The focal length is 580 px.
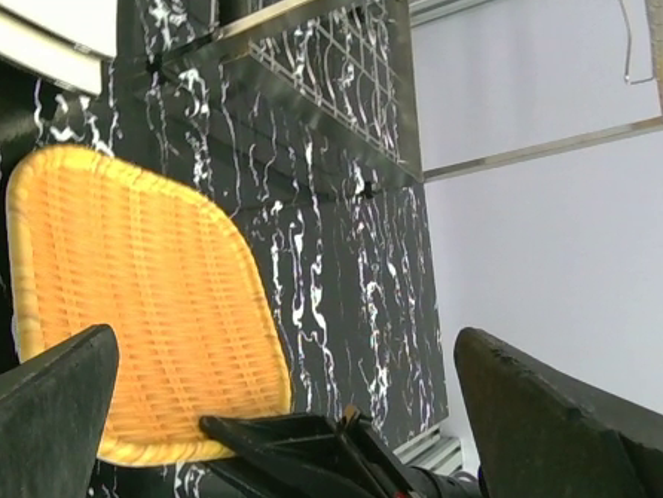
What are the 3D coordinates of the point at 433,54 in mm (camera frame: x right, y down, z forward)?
(176, -339, 1024)

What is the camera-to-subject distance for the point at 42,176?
32.1 centimetres

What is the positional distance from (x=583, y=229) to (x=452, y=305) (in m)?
0.232

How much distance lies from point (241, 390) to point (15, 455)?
296 mm

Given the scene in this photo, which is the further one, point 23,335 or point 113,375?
point 23,335

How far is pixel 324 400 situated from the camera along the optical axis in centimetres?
60.6

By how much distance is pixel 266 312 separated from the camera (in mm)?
436

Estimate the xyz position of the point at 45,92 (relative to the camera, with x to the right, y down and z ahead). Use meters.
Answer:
(-0.179, -0.098, 0.352)

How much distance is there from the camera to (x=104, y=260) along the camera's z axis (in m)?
0.357

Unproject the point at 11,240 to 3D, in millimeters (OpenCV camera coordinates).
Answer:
(-167, -5, 292)

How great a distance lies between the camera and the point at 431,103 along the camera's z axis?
1.019 metres

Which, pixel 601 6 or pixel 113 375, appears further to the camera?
pixel 601 6

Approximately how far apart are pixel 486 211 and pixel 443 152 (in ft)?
0.419

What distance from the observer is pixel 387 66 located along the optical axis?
76.3cm

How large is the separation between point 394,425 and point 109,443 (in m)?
0.534

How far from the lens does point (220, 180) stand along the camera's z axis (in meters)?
0.500

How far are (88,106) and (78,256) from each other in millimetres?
111

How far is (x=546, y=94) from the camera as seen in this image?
0.933m

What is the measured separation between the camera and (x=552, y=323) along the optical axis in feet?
2.970

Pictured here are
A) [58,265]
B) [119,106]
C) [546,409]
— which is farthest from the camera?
[119,106]

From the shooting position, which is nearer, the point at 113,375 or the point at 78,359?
the point at 78,359

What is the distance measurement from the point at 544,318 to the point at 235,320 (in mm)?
632

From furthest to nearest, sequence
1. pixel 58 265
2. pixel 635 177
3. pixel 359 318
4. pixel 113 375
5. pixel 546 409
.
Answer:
pixel 635 177 → pixel 359 318 → pixel 58 265 → pixel 113 375 → pixel 546 409
